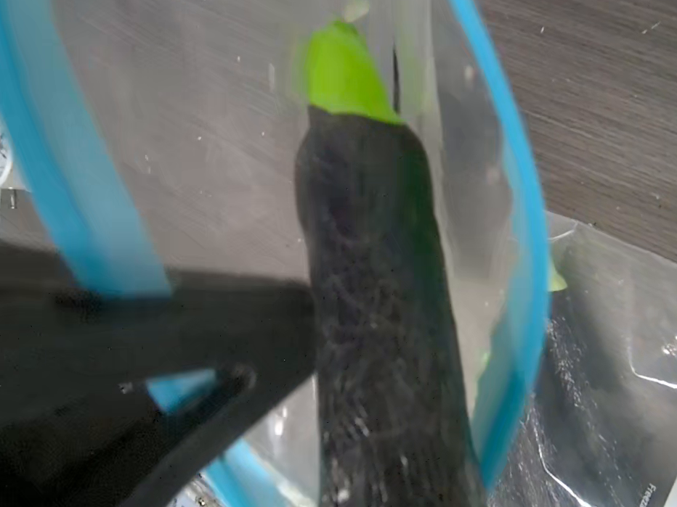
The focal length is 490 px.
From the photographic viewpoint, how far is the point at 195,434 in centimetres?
8.9

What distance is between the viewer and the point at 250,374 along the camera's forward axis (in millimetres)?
87

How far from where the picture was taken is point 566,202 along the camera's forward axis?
0.279 metres

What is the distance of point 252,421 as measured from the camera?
91 mm

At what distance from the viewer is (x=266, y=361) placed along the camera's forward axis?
0.087 m

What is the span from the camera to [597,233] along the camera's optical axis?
0.271 metres

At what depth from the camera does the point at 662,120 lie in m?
0.247

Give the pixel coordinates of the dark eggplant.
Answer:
(380, 290)

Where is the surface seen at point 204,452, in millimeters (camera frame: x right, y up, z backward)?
(-23, -34, -91)

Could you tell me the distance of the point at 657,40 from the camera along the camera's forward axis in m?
0.245
